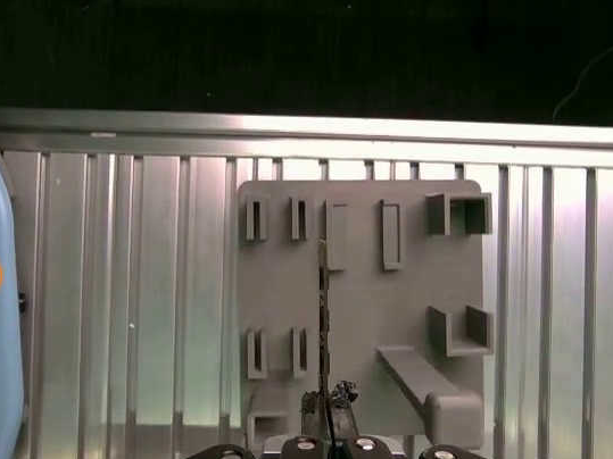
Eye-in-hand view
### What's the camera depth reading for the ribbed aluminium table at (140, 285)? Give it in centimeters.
37.9 centimetres

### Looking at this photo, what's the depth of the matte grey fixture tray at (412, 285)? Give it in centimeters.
38.4 centimetres

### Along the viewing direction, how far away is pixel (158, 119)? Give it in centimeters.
37.9 centimetres

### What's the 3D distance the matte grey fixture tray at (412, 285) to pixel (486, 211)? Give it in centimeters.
8.5 centimetres

